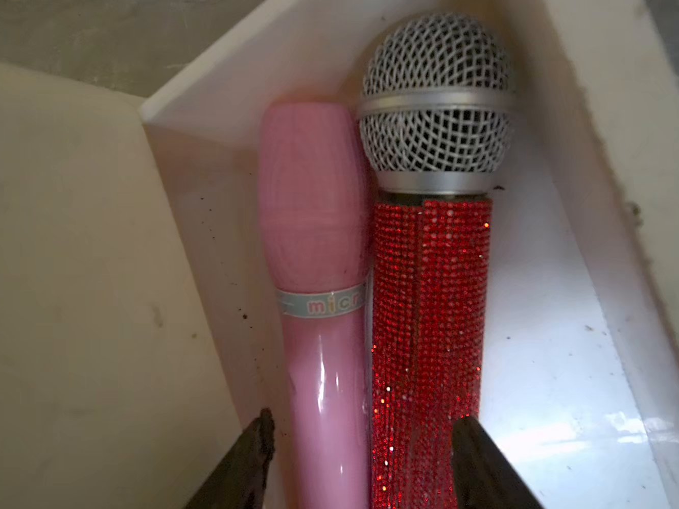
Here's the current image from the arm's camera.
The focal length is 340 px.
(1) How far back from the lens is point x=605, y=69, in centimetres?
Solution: About 6.2 centimetres from the camera.
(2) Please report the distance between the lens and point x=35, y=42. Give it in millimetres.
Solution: 277 millimetres, roughly.
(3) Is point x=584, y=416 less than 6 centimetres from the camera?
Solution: no
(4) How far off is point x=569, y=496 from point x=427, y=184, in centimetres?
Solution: It comes to 14.3 centimetres.
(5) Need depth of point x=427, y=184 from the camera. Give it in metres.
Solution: It's roughly 0.103 metres from the lens.
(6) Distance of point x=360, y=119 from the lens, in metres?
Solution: Estimated at 0.112 metres.
